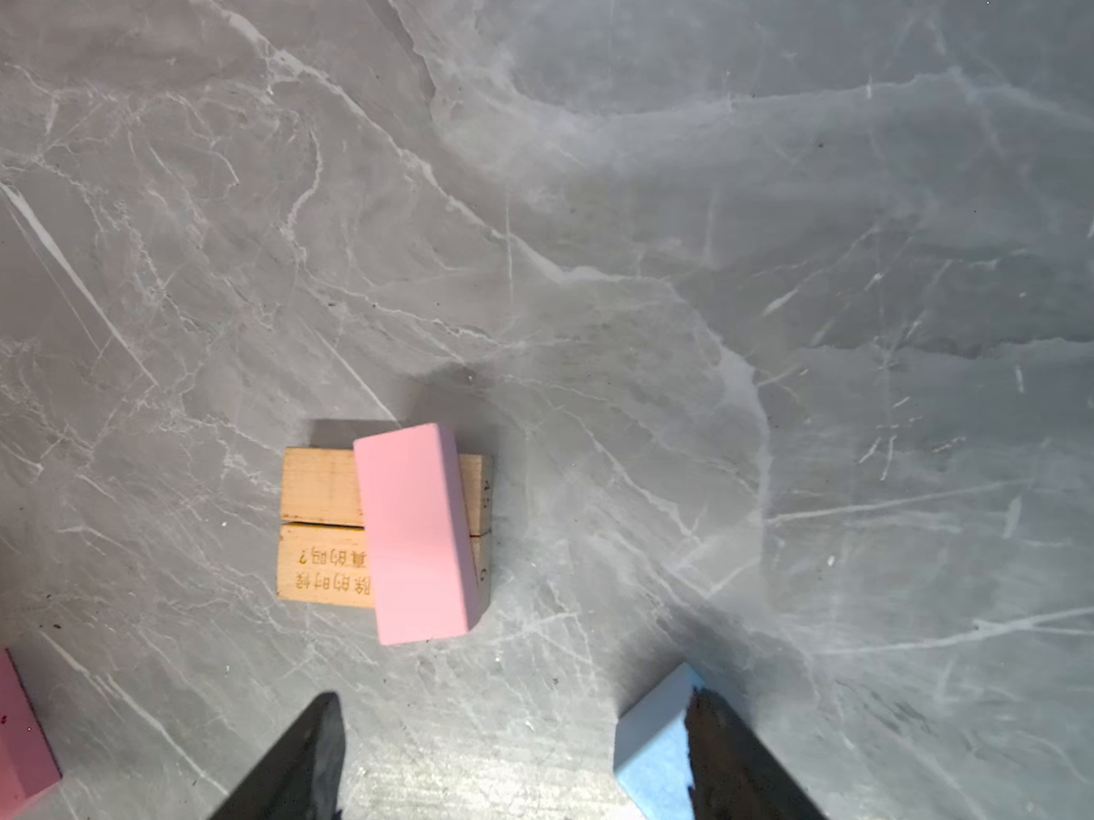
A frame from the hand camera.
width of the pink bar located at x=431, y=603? 3.2 cm
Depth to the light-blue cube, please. 14.3 cm
